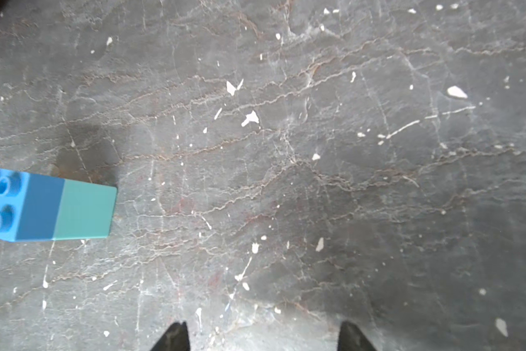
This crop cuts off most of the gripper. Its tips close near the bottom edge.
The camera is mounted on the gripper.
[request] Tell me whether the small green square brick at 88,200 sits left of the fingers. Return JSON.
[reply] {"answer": true}
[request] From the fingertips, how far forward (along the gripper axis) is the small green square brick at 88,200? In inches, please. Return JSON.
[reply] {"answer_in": 3.2}
